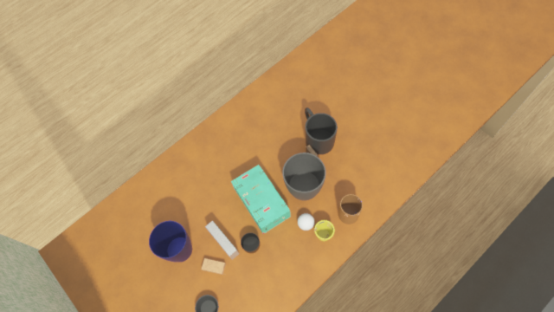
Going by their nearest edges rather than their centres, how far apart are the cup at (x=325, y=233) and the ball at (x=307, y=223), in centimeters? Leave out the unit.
1

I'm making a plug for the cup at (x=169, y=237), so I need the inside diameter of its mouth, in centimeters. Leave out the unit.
8

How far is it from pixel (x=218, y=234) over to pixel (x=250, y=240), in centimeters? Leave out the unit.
8

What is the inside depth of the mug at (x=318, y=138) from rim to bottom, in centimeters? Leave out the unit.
8

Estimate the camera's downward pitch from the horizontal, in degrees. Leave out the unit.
65

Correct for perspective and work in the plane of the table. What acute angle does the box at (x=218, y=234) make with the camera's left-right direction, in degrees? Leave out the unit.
49

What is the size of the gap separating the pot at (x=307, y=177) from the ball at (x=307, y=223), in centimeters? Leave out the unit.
4

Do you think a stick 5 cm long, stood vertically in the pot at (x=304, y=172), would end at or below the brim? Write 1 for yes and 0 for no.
1

